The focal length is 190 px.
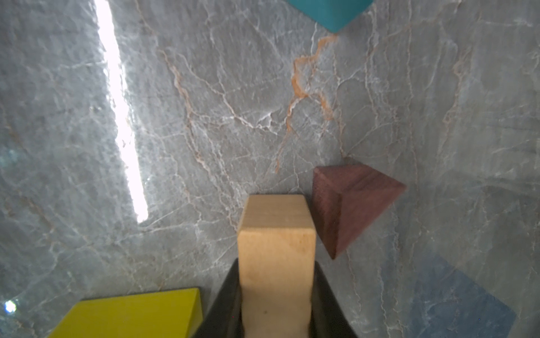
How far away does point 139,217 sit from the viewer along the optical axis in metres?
0.090

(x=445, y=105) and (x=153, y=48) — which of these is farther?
(x=445, y=105)

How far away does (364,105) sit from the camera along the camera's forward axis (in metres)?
0.096

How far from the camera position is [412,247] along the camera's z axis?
0.126m

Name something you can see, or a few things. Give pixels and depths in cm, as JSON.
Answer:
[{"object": "tan bar", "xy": [276, 231], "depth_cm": 6.9}, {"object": "maroon triangle", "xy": [347, 204], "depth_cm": 7.4}]

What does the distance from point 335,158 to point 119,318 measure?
0.127 meters

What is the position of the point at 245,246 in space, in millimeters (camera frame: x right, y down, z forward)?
(-10, 28, 70)

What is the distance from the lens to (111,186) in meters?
0.085

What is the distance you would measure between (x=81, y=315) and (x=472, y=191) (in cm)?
22.8

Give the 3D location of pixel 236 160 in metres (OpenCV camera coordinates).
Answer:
(-0.018, -0.002, 0.091)

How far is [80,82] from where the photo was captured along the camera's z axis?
0.074 meters

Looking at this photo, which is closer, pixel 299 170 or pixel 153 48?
pixel 153 48

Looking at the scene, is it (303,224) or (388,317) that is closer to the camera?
(303,224)

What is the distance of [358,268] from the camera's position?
0.123 meters

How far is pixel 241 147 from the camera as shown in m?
0.090

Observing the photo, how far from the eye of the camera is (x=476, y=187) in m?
0.122

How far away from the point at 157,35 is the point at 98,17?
0.020 meters

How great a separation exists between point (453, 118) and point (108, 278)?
0.200 meters
